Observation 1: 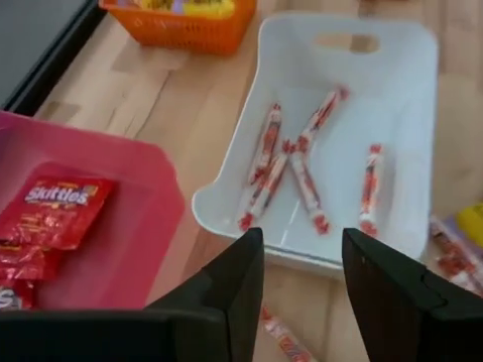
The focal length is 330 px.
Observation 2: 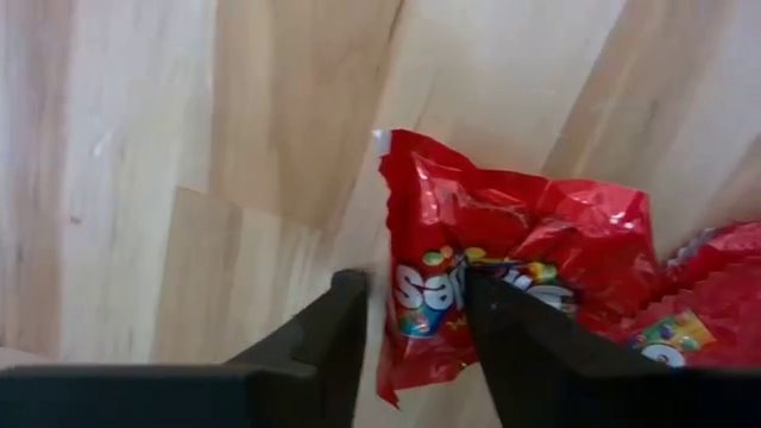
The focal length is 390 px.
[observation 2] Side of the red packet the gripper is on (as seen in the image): left
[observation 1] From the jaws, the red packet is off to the left as seen in the photo.
